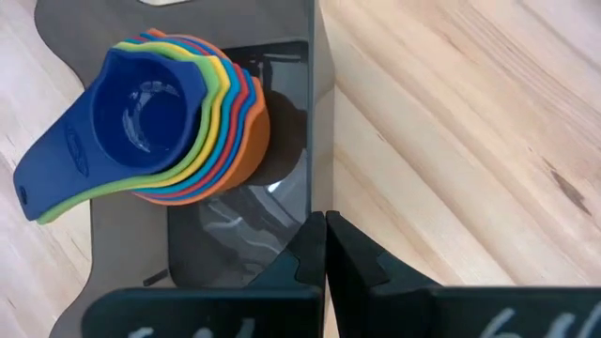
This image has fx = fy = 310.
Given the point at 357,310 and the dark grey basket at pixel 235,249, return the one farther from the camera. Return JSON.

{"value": "dark grey basket at pixel 235,249"}

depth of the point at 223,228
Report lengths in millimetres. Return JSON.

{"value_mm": 210}

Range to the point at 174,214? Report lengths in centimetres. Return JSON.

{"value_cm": 22.2}

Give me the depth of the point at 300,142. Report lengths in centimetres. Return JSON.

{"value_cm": 19.1}

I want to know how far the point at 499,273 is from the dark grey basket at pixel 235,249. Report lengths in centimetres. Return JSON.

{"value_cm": 16.0}

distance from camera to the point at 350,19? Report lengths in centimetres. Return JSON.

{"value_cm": 18.4}

